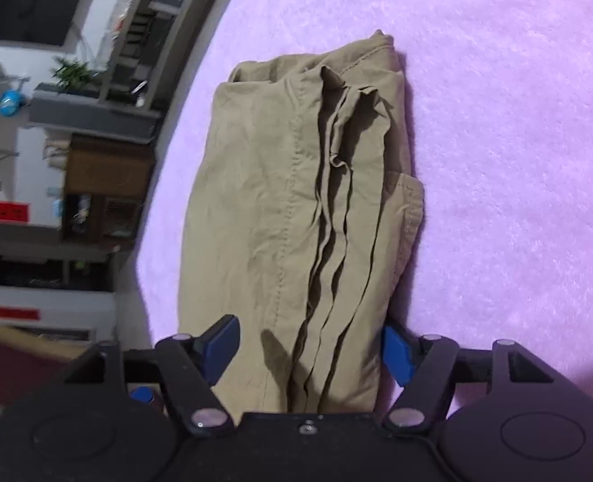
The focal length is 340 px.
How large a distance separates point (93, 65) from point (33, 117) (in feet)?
1.75

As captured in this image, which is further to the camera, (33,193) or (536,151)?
(33,193)

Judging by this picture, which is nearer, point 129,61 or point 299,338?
point 299,338

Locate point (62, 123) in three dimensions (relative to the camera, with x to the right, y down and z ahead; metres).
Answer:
(-1.560, -0.774, 1.735)

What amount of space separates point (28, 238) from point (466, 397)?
164.97 inches

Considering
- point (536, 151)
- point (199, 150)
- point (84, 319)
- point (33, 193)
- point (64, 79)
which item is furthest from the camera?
point (84, 319)

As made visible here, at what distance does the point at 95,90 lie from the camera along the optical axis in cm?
180.1

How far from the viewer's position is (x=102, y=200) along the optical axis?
6.847 feet

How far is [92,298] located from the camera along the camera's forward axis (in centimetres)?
325.2

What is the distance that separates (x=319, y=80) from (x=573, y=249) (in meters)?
0.12

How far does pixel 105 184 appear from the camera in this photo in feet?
6.60

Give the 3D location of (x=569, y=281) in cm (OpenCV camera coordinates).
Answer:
(9.7, 1.4, 9.1)

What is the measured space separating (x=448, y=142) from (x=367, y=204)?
1.99 inches

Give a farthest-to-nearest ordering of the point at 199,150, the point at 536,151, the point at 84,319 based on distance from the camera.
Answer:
the point at 84,319, the point at 199,150, the point at 536,151

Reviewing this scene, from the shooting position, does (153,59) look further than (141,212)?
No

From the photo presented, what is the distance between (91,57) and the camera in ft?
5.59

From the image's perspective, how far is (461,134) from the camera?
0.13 meters

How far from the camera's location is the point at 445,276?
13.4 centimetres

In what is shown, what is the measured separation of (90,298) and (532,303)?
4.00 meters

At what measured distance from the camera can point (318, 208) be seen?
0.14 m

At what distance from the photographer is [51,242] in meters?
3.14

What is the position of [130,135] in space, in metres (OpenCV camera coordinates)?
(-1.150, -0.725, 2.050)

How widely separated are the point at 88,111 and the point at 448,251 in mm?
2352
